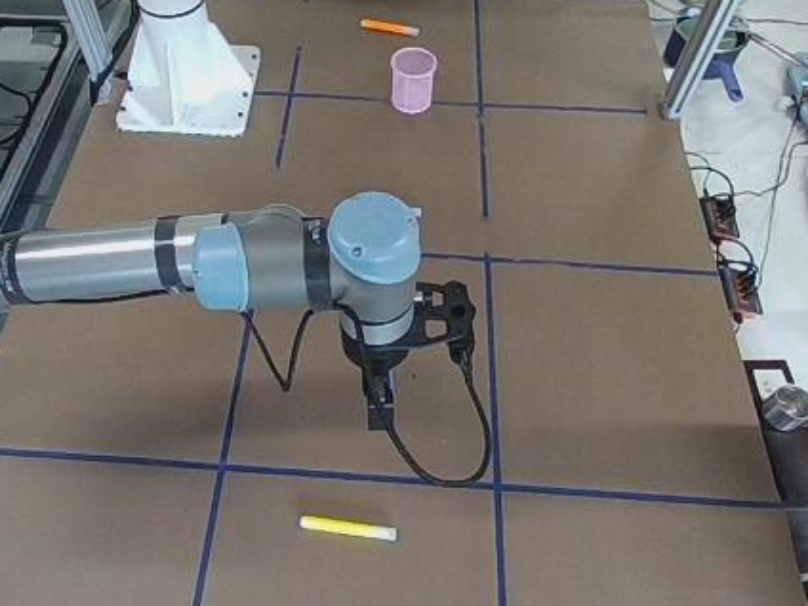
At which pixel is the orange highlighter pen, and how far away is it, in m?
(368, 23), 1.613 m
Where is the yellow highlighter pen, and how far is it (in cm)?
(319, 525), 97.0 cm
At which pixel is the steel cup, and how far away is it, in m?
(789, 406), 1.095 m
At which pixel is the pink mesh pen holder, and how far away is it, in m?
(412, 82), 1.418 m
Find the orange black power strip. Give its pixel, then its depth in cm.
(740, 281), 129.0 cm
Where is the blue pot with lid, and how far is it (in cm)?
(734, 40), 163.8 cm
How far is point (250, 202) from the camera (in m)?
1.315
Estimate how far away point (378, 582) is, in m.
0.935
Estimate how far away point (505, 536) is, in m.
0.969
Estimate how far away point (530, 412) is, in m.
1.072
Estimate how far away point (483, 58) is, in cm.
155.4
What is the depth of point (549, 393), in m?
1.093
